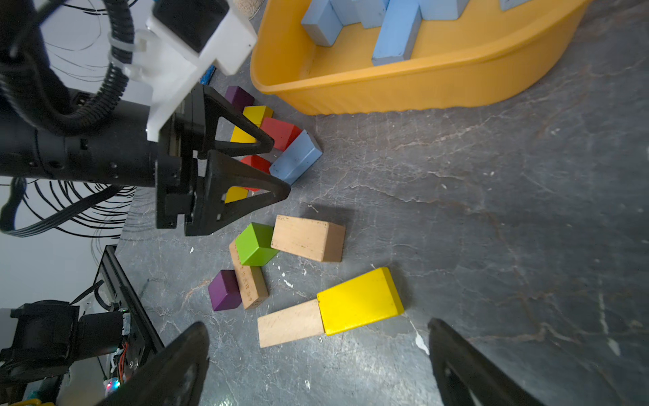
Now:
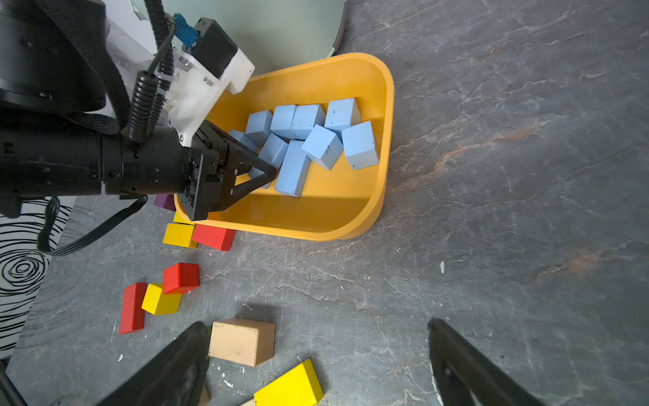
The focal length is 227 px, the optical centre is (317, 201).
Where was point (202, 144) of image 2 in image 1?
moved
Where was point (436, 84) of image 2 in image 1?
out of view
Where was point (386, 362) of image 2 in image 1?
[511, 283]
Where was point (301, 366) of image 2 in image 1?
[378, 273]
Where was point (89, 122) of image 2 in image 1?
moved
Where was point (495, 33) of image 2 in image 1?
out of view
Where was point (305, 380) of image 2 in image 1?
[382, 286]
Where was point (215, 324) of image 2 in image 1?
[279, 217]
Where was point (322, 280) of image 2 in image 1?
[414, 178]
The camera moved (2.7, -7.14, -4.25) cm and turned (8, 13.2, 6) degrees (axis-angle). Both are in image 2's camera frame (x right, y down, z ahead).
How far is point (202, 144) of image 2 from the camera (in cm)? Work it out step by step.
Same point in image 1: it moved, so can't triangulate
Estimated depth ≈ 18.9 cm
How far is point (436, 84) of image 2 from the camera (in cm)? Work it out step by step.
Same point in image 1: out of view, so can't triangulate
Estimated depth ≈ 23.6 cm
